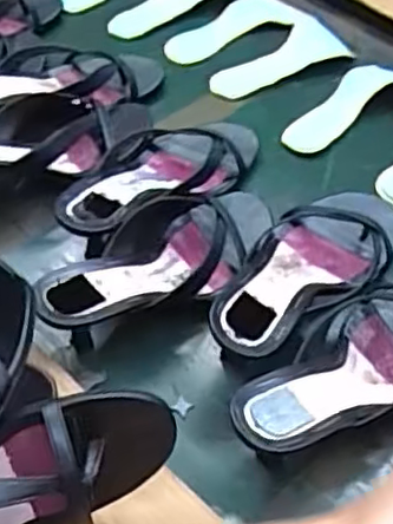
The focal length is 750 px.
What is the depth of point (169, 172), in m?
0.636
